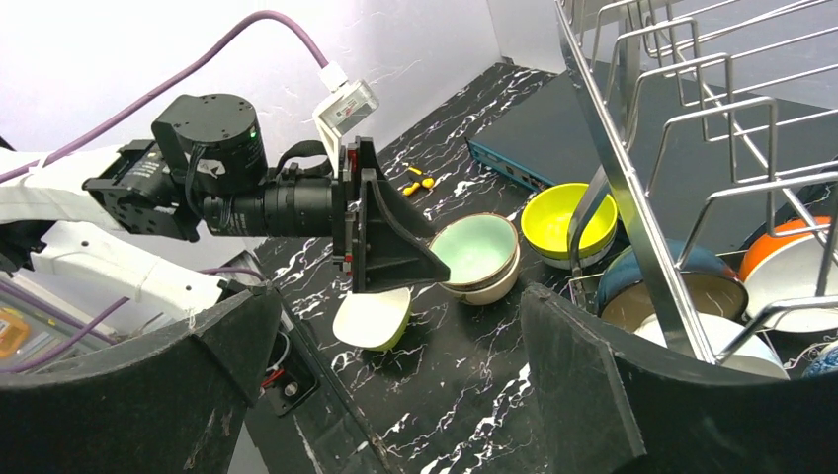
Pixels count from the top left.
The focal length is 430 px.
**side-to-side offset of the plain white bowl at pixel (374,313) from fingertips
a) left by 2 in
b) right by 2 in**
a)

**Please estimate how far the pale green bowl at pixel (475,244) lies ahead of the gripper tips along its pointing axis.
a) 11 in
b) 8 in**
a)

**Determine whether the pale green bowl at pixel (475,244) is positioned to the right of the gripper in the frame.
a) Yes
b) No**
a)

